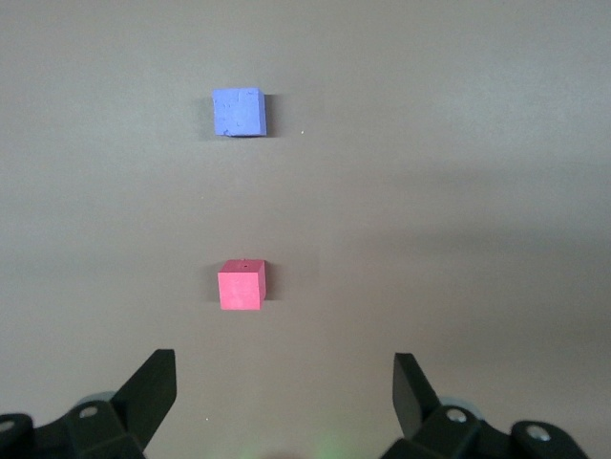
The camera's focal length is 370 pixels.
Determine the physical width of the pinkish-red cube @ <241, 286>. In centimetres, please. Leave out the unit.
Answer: 7.7
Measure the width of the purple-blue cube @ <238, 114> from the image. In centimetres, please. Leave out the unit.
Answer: 6.6
